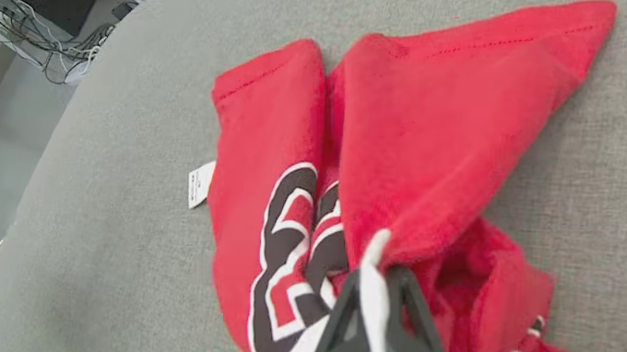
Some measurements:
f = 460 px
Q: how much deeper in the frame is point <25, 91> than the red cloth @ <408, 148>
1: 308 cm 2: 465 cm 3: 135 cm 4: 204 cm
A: 4: 204 cm
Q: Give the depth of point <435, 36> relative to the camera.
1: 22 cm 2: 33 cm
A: 1: 22 cm
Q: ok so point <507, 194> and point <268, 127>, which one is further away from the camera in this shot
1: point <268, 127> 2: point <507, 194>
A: 1: point <268, 127>
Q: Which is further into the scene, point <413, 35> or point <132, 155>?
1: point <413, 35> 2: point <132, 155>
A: 2: point <132, 155>
